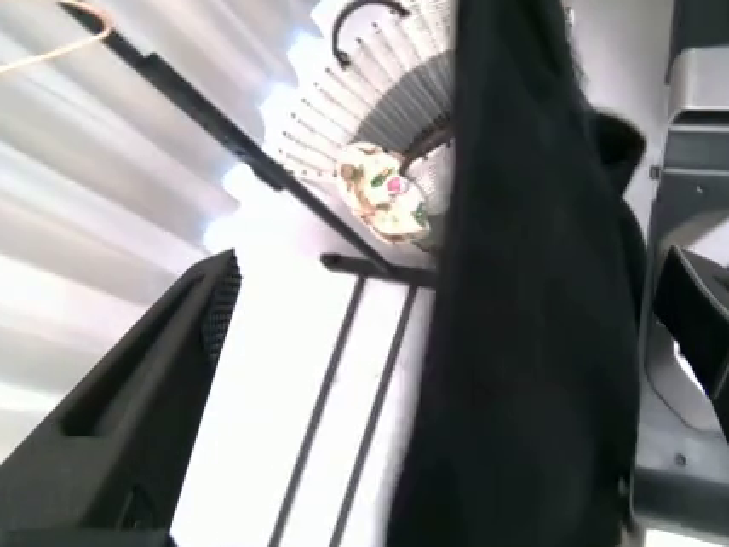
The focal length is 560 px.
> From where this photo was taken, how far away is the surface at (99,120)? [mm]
about 1239 mm
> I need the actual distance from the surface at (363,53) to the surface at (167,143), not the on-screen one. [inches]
about 25.5 in
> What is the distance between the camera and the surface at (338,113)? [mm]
about 1057 mm
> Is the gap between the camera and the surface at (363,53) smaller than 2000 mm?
yes
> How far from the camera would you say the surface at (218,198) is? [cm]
about 156.1 cm
